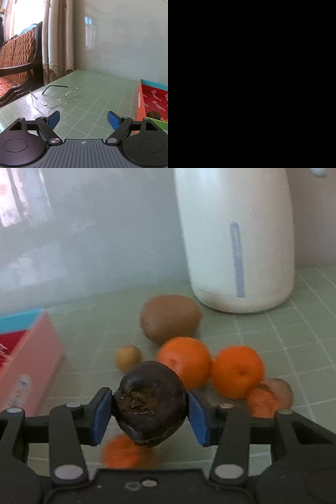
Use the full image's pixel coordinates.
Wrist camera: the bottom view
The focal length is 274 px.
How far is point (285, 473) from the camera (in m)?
0.053
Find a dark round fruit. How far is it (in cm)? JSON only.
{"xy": [150, 407], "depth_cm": 11.3}
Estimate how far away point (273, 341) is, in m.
0.234
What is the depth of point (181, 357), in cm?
19.1
